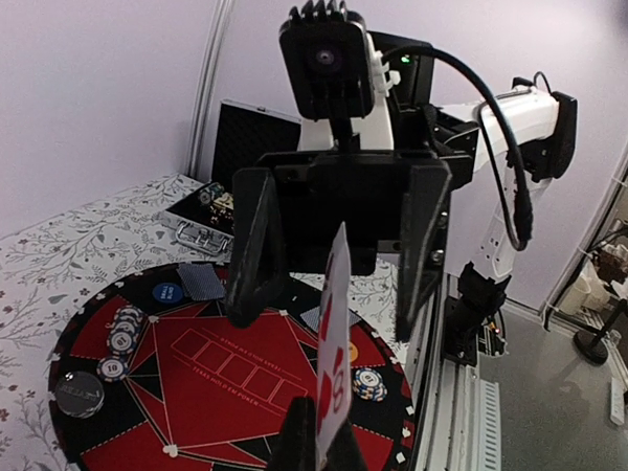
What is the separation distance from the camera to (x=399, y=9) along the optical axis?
2.125 feet

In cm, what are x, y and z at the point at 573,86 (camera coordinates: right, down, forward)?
(54.2, -31.0, 56.6)

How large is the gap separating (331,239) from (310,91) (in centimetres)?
8.3

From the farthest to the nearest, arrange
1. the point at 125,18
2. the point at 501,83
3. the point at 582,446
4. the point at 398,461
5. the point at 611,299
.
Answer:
the point at 611,299 → the point at 501,83 → the point at 125,18 → the point at 582,446 → the point at 398,461

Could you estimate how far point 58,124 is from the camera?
1.713 ft

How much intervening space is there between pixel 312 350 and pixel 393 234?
35.1 centimetres

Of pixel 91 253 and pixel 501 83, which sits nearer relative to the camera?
pixel 91 253

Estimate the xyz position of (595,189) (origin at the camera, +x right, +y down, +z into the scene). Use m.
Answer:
(0.623, -0.098, 0.619)

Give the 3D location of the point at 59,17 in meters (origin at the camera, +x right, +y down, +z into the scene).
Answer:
(-0.432, -0.366, 0.418)

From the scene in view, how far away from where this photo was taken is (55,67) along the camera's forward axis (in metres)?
0.464

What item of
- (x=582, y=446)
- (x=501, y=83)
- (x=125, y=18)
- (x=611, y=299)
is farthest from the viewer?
(x=611, y=299)

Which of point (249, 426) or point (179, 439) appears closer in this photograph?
point (179, 439)

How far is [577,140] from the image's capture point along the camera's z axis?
603 mm

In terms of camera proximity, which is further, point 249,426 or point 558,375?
point 558,375

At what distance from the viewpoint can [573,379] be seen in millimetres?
561

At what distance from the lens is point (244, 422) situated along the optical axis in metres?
0.367

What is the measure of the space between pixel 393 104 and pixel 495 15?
60.3 cm

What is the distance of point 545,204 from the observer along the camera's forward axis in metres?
0.679

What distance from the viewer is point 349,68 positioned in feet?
0.454

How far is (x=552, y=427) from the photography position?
1.446 feet

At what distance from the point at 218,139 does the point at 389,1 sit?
501 mm

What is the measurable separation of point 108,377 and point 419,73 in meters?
0.445

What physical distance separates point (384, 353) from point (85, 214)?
0.630 metres
